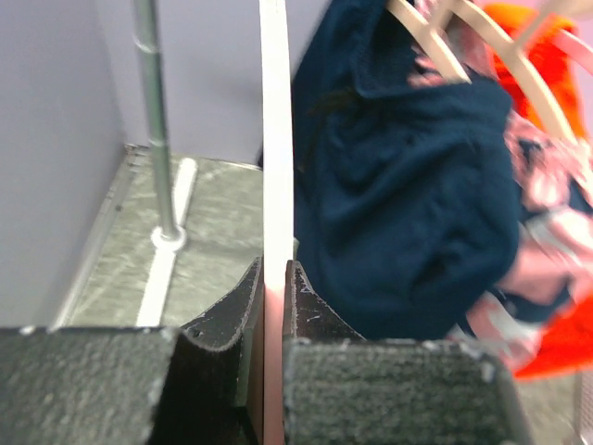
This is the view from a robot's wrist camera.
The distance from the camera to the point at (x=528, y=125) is 12.6 inches.
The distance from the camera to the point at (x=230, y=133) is 28.7 inches.
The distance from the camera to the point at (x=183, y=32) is 21.8 inches.
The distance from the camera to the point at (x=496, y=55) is 14.6 inches.
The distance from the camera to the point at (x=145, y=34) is 12.9 inches.
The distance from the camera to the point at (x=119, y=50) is 22.8 inches.
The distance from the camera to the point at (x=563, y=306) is 12.4 inches.
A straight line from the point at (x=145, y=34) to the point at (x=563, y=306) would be 17.6 inches long.
